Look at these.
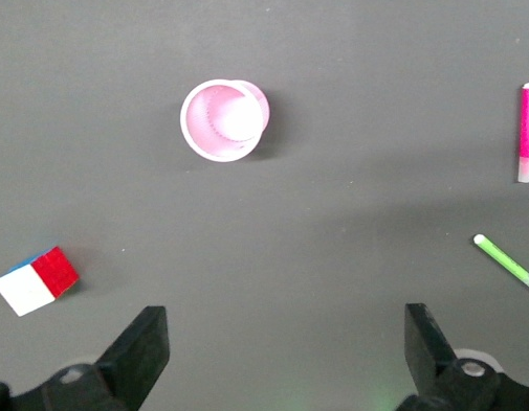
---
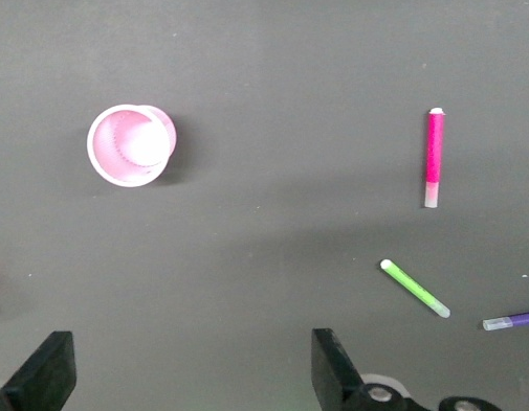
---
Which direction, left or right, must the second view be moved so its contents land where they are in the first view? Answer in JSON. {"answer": "right"}
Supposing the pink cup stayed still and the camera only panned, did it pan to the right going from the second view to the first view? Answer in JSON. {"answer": "no"}
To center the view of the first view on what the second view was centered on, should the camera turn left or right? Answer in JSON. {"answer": "right"}
